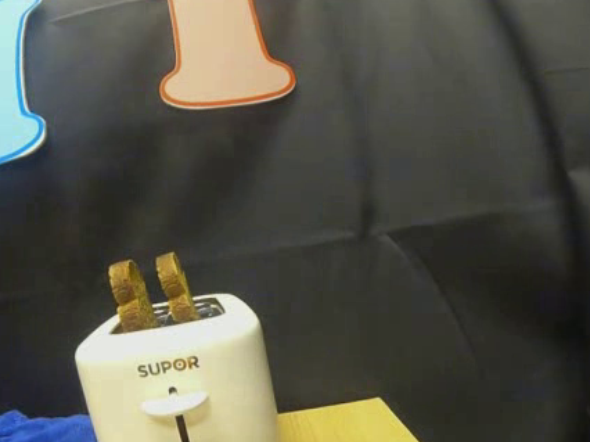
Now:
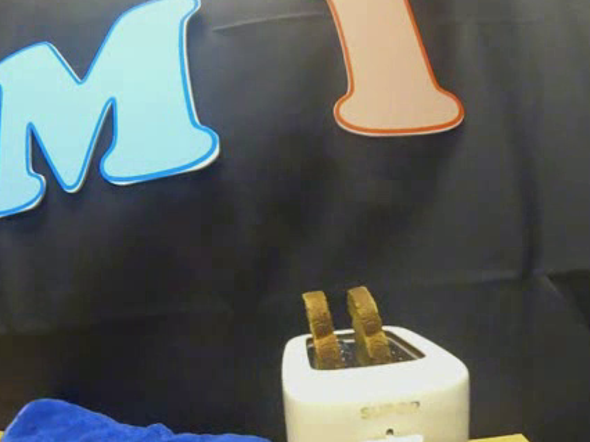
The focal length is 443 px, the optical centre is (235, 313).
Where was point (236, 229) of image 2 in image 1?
[63, 211]
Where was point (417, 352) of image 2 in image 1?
[220, 312]
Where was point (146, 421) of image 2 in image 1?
[2, 409]
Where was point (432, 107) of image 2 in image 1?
[261, 77]
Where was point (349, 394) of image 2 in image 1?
[131, 354]
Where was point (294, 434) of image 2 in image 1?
[89, 400]
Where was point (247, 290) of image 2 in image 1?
[78, 270]
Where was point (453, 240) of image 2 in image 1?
[282, 206]
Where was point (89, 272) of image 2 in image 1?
out of view
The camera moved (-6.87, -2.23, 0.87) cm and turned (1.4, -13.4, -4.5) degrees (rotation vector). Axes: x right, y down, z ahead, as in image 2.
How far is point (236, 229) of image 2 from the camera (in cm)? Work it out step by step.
Match in image 1: (63, 211)
Lens distortion: too large to triangulate
Depth by eye ≈ 47.0 cm
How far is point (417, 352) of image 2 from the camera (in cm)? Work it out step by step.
Match in image 1: (220, 312)
Lens distortion: too large to triangulate
Depth by eye ≈ 30.9 cm
